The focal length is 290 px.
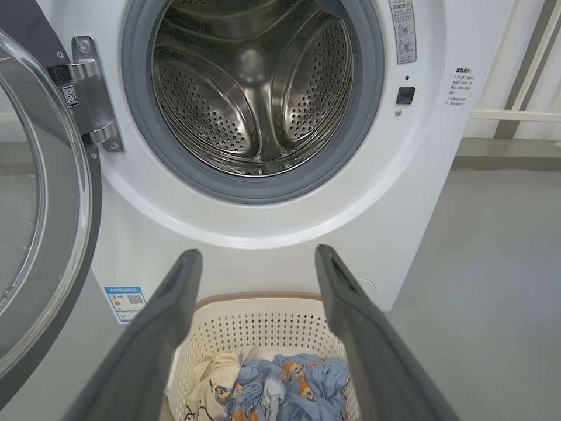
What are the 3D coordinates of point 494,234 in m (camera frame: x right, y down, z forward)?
(0.650, 0.072, 0.903)

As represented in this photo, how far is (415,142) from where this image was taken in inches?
16.00

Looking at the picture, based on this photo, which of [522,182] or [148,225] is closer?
[148,225]

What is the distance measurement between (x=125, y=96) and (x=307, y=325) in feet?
1.512

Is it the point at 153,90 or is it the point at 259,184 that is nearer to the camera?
the point at 153,90

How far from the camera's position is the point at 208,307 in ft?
1.595

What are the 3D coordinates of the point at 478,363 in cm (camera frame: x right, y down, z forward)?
(36.8, 28.6, 55.1)

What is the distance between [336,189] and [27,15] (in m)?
0.400

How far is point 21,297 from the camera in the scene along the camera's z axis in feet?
0.709

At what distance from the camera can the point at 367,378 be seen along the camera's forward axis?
0.068 meters

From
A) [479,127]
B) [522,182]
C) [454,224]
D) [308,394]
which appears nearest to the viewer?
[308,394]

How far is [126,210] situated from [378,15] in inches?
16.18

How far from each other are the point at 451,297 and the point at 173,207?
2.113 ft

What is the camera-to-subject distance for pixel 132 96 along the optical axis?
33.9cm

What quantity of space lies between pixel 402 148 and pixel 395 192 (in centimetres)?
6.7

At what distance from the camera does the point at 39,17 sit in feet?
0.769

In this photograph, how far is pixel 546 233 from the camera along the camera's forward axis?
920 mm

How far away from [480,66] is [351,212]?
249 millimetres

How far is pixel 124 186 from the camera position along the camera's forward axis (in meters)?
0.399

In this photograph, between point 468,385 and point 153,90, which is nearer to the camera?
point 153,90

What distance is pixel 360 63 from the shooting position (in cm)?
35.7

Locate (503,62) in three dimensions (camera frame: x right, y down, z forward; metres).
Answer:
(0.933, -0.621, 1.205)

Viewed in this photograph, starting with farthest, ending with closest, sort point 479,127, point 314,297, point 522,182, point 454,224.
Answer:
point 479,127 > point 522,182 > point 454,224 > point 314,297
